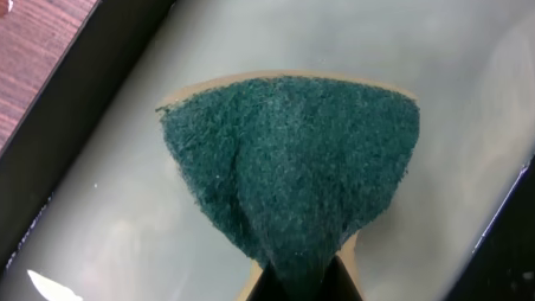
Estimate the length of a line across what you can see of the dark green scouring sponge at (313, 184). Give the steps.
Physical size ~ 4.9 cm
Endpoints: (229, 236), (418, 121)
Size in pixels = sqrt((418 - 229)**2 + (236 - 121)**2) = 221 px
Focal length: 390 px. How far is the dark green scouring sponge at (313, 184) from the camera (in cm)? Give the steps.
Depth = focal length * physical size / size in pixels = 390 * 4.9 / 221 = 8.6 cm
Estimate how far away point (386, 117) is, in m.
0.08
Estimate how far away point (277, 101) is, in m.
0.08
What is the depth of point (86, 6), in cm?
15.2
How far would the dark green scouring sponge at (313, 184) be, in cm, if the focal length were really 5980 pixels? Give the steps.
Depth = focal length * physical size / size in pixels = 5980 * 4.9 / 221 = 132.6 cm
